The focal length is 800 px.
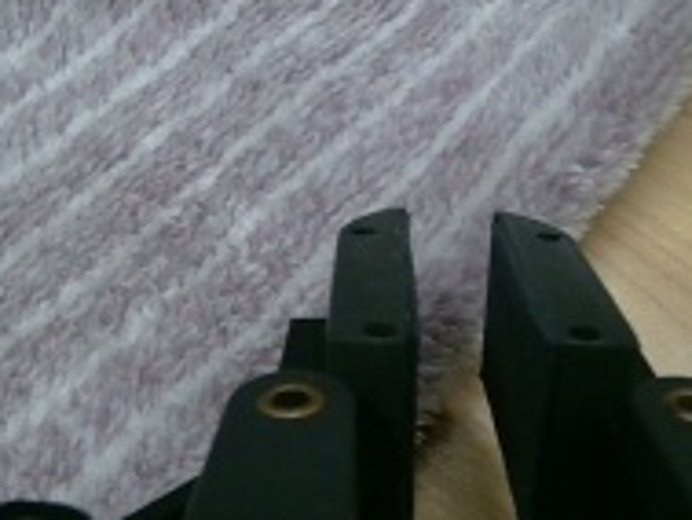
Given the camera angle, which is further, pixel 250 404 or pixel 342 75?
pixel 342 75

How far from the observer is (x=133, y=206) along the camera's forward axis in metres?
0.128

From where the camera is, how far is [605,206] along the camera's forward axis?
12.8cm

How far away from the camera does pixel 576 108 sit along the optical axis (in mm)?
130

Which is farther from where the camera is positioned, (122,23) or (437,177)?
(122,23)

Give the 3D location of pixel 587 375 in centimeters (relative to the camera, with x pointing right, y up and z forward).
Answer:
(2.2, -1.1, 7.2)

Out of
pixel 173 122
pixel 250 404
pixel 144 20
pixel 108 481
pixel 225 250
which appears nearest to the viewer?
pixel 250 404

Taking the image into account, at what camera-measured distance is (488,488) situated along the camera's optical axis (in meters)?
0.114

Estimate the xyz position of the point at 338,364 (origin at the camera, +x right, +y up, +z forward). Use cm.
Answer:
(-0.1, -1.0, 7.4)

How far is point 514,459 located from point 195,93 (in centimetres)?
9.6

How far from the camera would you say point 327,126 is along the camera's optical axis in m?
0.137

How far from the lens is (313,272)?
0.371 feet

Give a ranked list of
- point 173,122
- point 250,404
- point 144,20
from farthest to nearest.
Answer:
point 144,20, point 173,122, point 250,404

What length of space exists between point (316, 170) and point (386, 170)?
0.037 ft

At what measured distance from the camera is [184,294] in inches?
4.47

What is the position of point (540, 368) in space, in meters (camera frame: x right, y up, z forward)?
(0.018, -0.010, 0.075)

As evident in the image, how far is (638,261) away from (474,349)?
0.041m

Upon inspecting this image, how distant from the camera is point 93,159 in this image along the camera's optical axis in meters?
0.138

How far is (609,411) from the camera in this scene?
7.3 centimetres

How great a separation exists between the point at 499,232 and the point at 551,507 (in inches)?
1.29

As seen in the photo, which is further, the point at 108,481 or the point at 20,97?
the point at 20,97

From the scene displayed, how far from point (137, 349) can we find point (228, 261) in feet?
0.060

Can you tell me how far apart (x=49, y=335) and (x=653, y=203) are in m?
0.098
